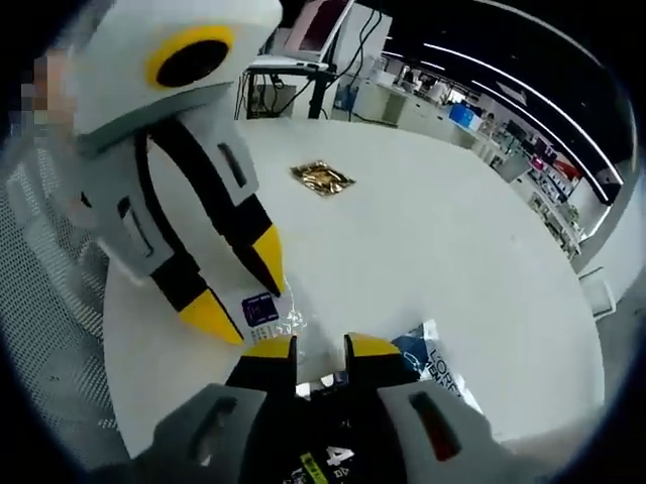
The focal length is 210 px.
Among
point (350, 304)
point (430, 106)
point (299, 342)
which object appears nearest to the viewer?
point (299, 342)

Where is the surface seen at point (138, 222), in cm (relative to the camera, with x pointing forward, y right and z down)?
(6.4, -7.6, -0.8)

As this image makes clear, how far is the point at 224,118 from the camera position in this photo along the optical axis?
0.091m

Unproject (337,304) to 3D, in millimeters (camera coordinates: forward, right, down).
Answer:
(151, 12, 46)

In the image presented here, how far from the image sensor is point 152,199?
0.070 m

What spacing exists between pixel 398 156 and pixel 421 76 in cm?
532.4

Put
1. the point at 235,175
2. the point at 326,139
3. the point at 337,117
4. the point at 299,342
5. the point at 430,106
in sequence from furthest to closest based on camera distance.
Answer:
the point at 337,117 → the point at 430,106 → the point at 326,139 → the point at 299,342 → the point at 235,175

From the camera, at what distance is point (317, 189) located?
0.240 meters

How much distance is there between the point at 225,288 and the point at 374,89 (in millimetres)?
3614

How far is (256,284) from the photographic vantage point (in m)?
0.149

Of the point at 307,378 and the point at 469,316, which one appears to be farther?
the point at 469,316

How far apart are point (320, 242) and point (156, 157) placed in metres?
0.289

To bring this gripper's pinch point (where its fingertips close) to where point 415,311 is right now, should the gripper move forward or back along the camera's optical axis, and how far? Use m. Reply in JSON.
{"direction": "forward", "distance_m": 0.030}

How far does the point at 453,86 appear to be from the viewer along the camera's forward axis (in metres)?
3.264

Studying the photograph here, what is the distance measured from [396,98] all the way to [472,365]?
3.726 m

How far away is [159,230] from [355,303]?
13.6 centimetres

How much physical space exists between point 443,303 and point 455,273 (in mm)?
48

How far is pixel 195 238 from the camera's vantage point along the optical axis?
16.2cm

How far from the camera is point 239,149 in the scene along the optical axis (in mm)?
103

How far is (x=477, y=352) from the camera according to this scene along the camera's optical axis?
13.6cm

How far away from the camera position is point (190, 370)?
0.096m

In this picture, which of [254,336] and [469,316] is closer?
[254,336]

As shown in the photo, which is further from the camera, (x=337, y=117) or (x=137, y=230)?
(x=337, y=117)

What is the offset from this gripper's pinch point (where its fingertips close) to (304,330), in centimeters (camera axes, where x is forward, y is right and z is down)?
(0.5, -2.2, 0.4)

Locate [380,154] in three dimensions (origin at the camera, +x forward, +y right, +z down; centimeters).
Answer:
(35.8, 10.9, -16.0)

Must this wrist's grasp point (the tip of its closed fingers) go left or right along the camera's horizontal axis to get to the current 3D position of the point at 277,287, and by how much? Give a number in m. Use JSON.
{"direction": "left", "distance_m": 0.040}

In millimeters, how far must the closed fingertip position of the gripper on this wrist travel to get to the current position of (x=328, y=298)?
29
